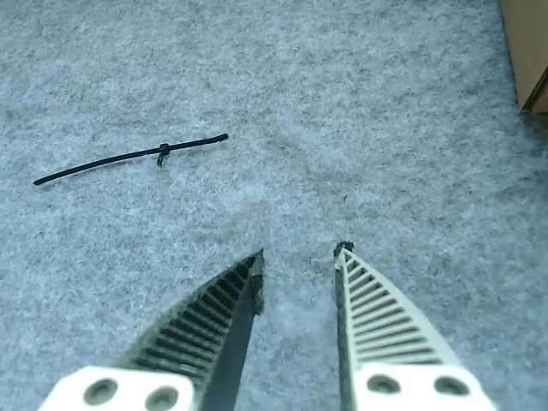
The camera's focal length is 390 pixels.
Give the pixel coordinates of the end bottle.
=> not in view
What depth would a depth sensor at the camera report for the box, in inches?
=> 6.2
